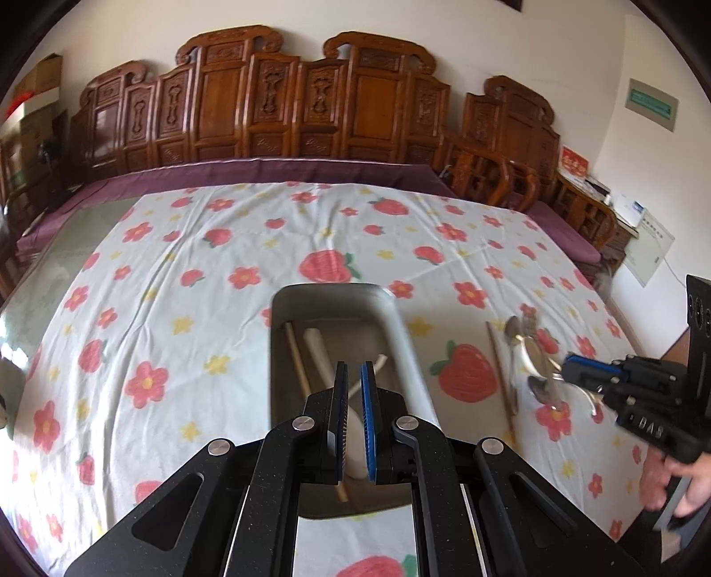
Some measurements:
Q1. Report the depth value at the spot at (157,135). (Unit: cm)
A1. The camera is 85 cm from the spot at (157,135).

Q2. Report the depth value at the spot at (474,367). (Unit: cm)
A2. The camera is 29 cm from the spot at (474,367).

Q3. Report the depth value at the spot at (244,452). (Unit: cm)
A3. The camera is 7 cm from the spot at (244,452).

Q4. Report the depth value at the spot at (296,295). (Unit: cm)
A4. The camera is 27 cm from the spot at (296,295).

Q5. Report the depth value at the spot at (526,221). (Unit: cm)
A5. The camera is 66 cm from the spot at (526,221).

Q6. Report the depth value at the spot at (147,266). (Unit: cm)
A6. The camera is 33 cm from the spot at (147,266).

